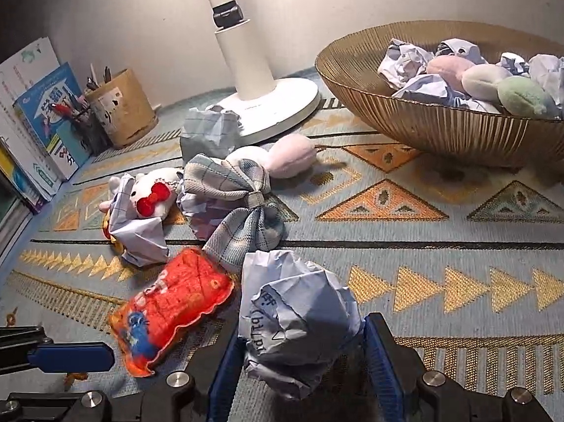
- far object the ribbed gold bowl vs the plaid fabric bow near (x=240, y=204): The plaid fabric bow
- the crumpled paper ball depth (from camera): 9 centimetres
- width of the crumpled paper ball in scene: 4 centimetres
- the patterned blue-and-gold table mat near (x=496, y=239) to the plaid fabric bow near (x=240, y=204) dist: 16 centimetres
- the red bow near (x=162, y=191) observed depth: 23 centimetres
